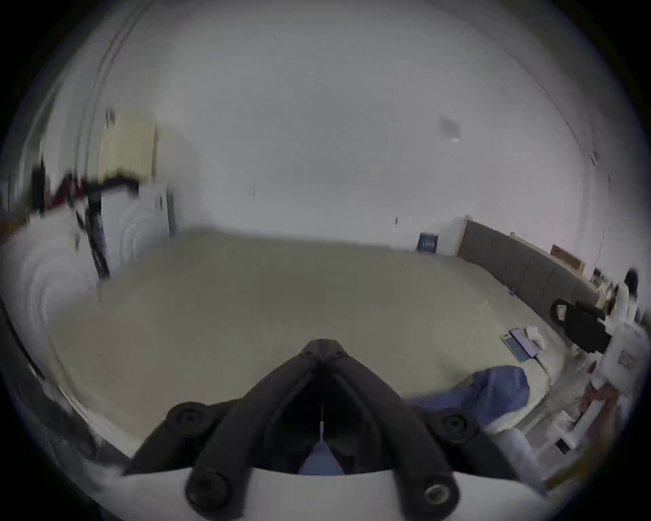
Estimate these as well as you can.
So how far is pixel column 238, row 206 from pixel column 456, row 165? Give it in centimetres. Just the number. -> 158.3
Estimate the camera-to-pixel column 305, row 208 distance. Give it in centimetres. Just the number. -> 117.7
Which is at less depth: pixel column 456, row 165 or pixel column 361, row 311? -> pixel column 361, row 311
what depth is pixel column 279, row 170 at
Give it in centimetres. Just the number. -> 107.1
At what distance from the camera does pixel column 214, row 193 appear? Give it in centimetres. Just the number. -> 108.2
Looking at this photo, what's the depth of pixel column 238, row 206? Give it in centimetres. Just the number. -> 113.3
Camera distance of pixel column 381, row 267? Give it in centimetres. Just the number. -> 90.1
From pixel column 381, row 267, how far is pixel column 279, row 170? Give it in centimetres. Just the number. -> 82.4
